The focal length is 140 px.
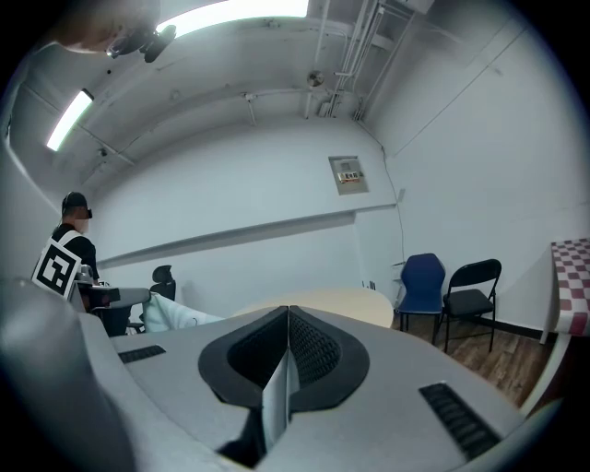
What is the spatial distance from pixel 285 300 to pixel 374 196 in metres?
1.54

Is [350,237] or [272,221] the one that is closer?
[272,221]

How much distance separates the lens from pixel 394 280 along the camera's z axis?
1501 millimetres

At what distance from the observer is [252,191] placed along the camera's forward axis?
4.767ft

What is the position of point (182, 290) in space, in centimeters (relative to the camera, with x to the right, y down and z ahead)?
(-138.4, 67.7, 141.3)

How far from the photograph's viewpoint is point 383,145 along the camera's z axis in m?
1.54

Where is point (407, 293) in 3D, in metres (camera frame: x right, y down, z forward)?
(1.144, 0.570, 1.110)

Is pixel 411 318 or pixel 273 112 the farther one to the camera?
pixel 273 112

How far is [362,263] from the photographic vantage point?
62.16 inches

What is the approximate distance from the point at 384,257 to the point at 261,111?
8.142 feet

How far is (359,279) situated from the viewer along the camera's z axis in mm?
1575

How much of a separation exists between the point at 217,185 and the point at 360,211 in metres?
1.71

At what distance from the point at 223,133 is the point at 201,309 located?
2295mm

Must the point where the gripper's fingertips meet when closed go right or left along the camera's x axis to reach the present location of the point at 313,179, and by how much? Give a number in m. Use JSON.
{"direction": "right", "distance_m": 0.238}

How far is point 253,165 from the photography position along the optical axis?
148.5cm

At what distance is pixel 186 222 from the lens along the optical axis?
1368mm

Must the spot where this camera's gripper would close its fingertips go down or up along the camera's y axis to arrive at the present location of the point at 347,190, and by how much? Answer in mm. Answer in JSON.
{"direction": "up", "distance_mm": 607}

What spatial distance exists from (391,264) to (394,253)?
0.14 meters

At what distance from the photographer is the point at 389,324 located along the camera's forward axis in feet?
1.42

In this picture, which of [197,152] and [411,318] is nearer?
[411,318]

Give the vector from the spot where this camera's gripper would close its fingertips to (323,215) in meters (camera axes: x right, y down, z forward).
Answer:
(0.337, -0.294, 1.423)

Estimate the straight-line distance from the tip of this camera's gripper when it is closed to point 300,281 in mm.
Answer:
1494

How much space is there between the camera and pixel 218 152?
4.848 feet

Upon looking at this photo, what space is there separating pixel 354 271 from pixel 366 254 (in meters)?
0.25

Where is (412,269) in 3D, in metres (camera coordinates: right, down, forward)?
(1.157, 0.320, 1.098)
